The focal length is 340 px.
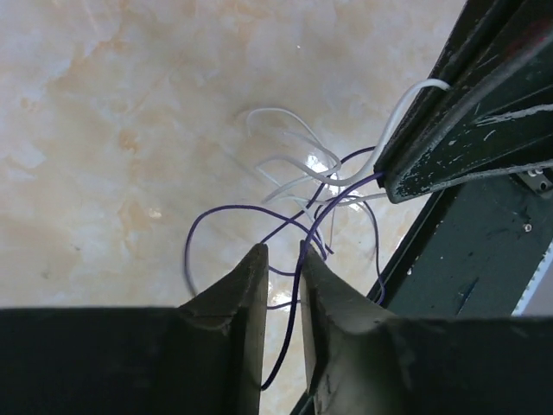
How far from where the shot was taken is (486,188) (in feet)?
0.974

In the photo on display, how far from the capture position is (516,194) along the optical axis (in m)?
0.304

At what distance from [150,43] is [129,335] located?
0.228 meters

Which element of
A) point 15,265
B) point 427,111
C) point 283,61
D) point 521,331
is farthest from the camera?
point 283,61

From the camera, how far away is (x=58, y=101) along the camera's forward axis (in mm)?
201

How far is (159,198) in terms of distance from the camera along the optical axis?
221 mm

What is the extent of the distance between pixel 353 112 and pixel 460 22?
0.525 ft

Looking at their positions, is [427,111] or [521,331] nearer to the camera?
[521,331]

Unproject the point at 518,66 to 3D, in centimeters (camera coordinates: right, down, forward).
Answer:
(6.2, -3.7, 8.6)

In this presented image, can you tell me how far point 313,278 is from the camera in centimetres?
10.1

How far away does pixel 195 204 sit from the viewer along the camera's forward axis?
0.228m

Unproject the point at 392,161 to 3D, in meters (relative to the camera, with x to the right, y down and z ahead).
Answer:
(0.039, -0.017, 0.119)

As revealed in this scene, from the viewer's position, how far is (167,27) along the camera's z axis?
0.714 ft

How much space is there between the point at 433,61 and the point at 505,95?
0.215m

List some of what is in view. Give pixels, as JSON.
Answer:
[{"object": "purple strand", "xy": [227, 207]}, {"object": "white cable", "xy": [295, 116]}]

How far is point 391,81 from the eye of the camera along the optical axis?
0.268 metres

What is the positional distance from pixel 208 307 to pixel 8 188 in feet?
0.617

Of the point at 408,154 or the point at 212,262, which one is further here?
the point at 212,262
